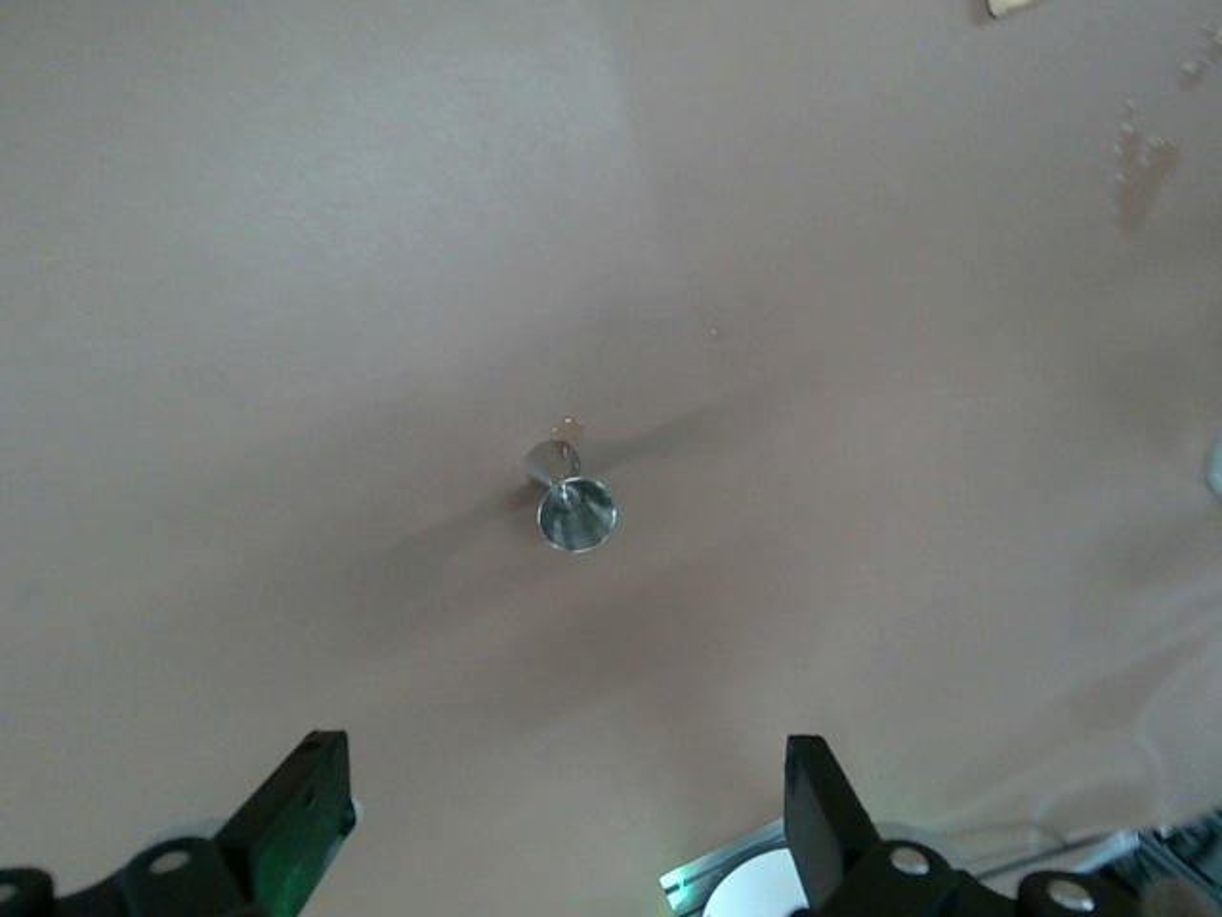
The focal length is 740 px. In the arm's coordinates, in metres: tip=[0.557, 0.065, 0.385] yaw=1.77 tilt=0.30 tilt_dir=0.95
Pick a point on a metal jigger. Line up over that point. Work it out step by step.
Metal jigger: at (579, 514)
Where the gripper would land: (488, 394)
Offset right in the image ~ 0.047 m
Offset up in the image ~ -0.056 m
Image right, in the arm's axes = (cos(yaw), sin(yaw)) = (cos(1.77), sin(1.77)) = (-0.198, 0.980)
Image up, in the arm's axes = (-sin(yaw), cos(yaw)) = (-0.980, -0.198)
Move = offset right * image right + offset up * image up = 0.047 * (-0.198, 0.980) + (-0.056) * (-0.980, -0.198) = (0.046, 0.057) m
Target = tip + move = (0.557, 0.065) + (0.046, 0.057) = (0.603, 0.122) m
Length of the move = sqrt(0.046**2 + 0.057**2) = 0.073 m
Lined up to begin with (within 0.02 m)? 0.073 >= 0.02, so no
